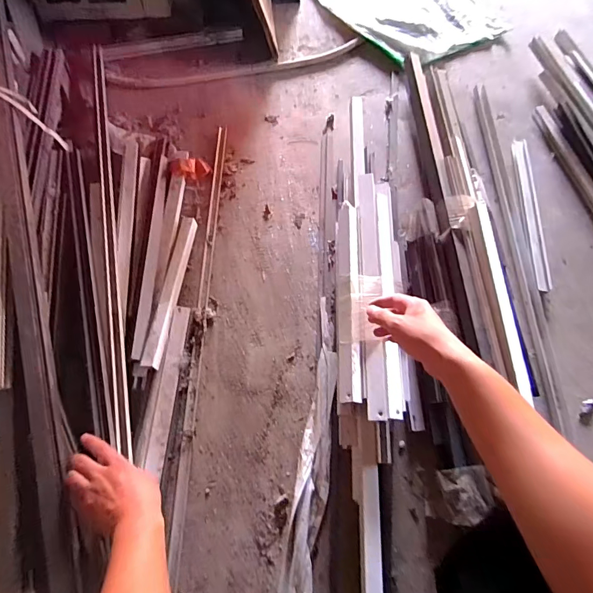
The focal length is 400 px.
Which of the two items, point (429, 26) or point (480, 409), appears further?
point (429, 26)

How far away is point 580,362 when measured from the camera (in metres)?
0.835

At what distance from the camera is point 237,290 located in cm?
85.2

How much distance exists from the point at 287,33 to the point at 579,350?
115.9 cm

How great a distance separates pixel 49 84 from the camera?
2.878ft

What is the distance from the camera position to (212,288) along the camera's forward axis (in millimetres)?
848

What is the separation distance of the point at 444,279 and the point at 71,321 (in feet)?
2.252

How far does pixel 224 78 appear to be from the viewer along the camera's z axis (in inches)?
43.00

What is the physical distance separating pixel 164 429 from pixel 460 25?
141.2 centimetres

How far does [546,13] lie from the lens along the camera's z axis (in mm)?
1394

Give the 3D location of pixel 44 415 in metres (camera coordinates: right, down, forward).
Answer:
(-0.372, 0.175, 0.604)

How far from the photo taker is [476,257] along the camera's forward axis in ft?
2.428

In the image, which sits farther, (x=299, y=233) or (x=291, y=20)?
(x=291, y=20)

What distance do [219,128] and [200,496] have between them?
82.2 cm

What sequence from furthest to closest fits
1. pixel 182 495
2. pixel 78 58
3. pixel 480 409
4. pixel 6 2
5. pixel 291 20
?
pixel 291 20 → pixel 78 58 → pixel 6 2 → pixel 182 495 → pixel 480 409

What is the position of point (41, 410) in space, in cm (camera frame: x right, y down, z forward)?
(-37.6, 16.8, 60.3)

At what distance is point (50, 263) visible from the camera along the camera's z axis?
795mm

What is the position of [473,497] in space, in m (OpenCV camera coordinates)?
(0.280, 0.317, 0.643)

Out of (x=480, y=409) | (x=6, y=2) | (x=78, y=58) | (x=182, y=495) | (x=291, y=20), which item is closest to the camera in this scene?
(x=480, y=409)

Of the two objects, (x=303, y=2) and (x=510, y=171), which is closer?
(x=510, y=171)

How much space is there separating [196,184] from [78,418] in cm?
55.3

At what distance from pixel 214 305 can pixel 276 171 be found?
0.376 m

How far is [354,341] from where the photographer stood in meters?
0.678
